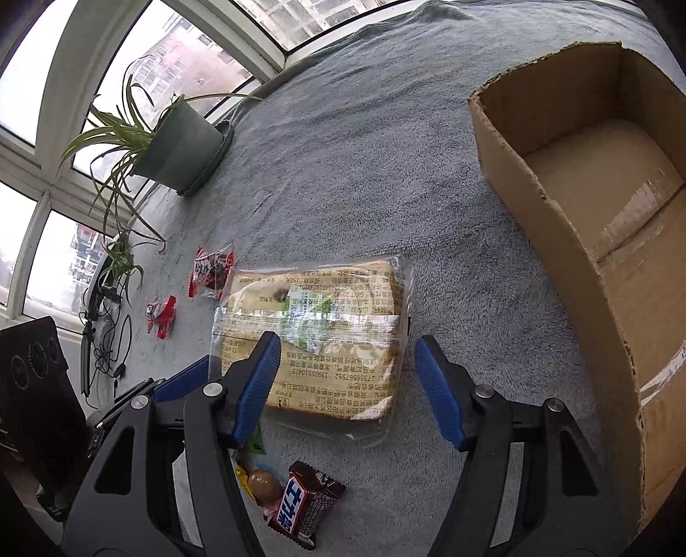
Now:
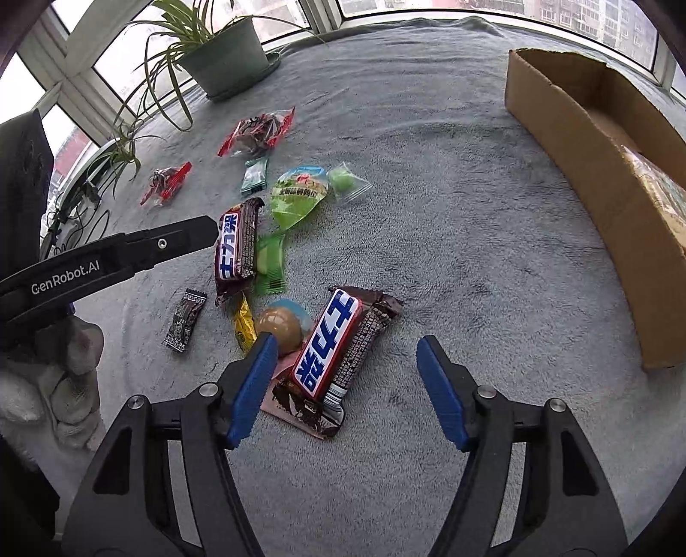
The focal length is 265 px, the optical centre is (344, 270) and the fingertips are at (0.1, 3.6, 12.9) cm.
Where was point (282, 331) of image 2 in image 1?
[265, 486]
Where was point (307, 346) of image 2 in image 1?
[284, 493]
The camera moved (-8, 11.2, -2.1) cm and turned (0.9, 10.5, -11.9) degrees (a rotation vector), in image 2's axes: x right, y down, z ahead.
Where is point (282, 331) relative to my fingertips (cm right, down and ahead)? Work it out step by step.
Match in image 1: (265, 486)
Lens distortion: too large to triangulate
Estimated depth ≈ 14.1 cm
Right of the camera ≈ -3.4 cm
Down from the camera ≈ 3.4 cm
From the fingertips = (right, down, depth) - fingertips = (-3.4, 3.4, 14.1) - (0.1, 3.6, 12.9) = (-3.5, -0.2, 1.2) cm
If I closed now, would that point be between the fingertips? maybe
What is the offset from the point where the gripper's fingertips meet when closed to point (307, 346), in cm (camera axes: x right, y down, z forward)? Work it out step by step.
Match in image 1: (284, 493)
Lens distortion: too large to triangulate
Estimated depth ≈ 12.8 cm
Right of the camera ≈ -1.9 cm
Down from the camera ≈ 3.8 cm
From the fingertips = (right, down, depth) - fingertips = (-1.9, 3.8, 12.8) - (0.1, 3.6, 12.9) = (-2.0, 0.2, -0.1) cm
If I closed now, would that point be between the fingertips? yes
